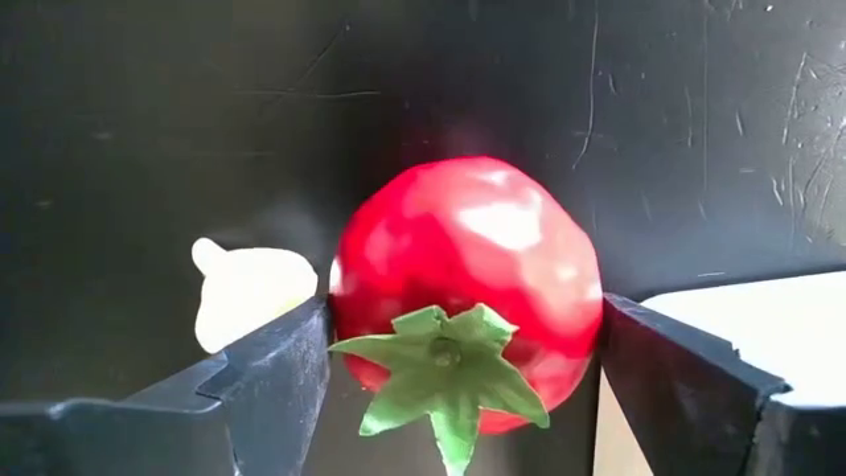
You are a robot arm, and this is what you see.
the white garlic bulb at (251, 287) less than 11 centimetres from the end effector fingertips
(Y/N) Y
